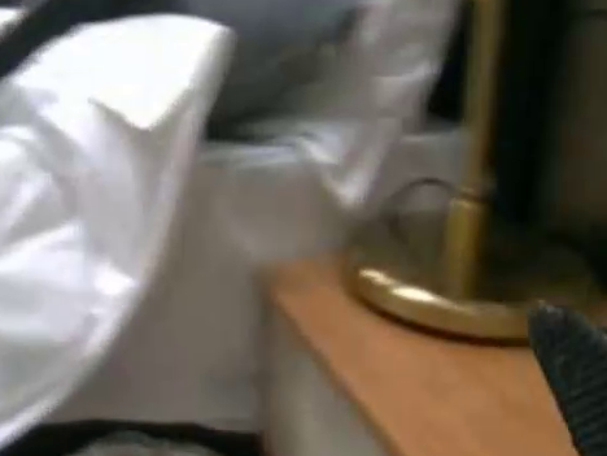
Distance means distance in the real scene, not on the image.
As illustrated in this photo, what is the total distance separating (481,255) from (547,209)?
0.535 feet

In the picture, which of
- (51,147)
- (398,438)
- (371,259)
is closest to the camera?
(398,438)

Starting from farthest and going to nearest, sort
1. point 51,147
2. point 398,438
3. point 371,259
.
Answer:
1. point 371,259
2. point 51,147
3. point 398,438

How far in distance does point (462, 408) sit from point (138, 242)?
0.29 metres

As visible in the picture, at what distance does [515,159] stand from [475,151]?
0.20m

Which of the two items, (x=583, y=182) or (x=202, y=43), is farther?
(x=583, y=182)

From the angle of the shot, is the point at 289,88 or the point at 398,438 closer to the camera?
the point at 398,438

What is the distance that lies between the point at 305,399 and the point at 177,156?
0.21 m

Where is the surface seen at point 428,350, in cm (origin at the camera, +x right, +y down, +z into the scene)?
(10.4, 7.9, 55.5)

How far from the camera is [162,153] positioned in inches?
21.91

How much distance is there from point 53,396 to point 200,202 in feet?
0.66

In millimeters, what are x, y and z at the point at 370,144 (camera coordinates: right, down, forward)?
(66, -64, 691)

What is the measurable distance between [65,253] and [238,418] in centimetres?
24.5

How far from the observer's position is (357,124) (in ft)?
2.30

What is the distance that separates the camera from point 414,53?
2.431 ft

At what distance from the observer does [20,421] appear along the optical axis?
19.93 inches

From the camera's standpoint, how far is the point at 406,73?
0.74 meters

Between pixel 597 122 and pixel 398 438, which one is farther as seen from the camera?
pixel 597 122

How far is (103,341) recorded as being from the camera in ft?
1.72

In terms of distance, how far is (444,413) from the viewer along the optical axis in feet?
1.57

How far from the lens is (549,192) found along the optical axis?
30.30 inches

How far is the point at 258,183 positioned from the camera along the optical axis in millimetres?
649

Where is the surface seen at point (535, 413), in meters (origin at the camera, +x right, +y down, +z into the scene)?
(0.166, 0.103, 0.484)
